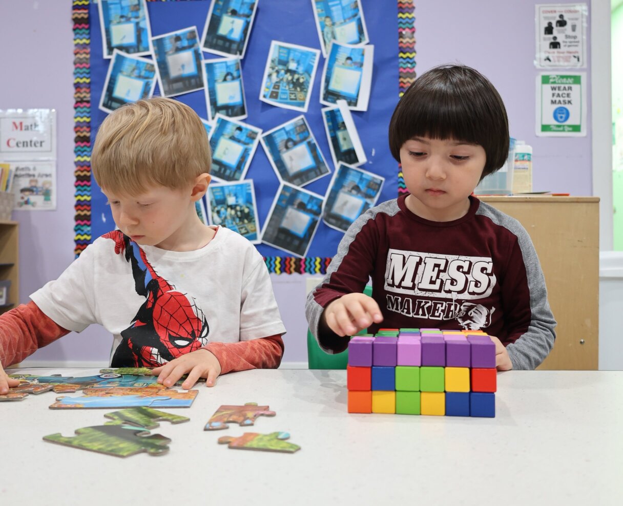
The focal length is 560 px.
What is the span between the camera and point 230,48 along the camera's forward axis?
2.58 metres

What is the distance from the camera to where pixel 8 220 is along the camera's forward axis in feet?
8.34

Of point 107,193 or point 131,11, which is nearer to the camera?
point 107,193

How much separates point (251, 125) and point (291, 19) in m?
0.51

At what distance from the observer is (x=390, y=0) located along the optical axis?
2.54 metres

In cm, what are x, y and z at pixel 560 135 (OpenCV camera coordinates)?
(113, -53, 256)

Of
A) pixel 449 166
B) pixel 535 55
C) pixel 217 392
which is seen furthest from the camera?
pixel 535 55

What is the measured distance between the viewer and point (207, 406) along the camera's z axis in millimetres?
667

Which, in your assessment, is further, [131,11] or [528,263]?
[131,11]

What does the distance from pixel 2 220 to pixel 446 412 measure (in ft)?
7.95

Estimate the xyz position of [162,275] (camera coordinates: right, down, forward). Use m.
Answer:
(-0.27, 0.04, 1.04)

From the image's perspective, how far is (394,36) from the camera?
2.55m

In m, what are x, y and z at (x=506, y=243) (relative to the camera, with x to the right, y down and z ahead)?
(0.35, -0.02, 1.01)

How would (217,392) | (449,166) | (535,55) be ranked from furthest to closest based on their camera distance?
(535,55) → (449,166) → (217,392)

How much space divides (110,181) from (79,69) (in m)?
2.00

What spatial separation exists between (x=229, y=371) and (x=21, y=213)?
89.1 inches

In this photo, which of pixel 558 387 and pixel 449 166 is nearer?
pixel 558 387

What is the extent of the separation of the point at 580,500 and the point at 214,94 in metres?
2.45

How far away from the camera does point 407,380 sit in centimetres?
64

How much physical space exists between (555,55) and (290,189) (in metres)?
1.34

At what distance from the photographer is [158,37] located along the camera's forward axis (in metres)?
2.61

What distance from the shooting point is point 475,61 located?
2.57 meters

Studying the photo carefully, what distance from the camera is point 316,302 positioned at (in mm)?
872
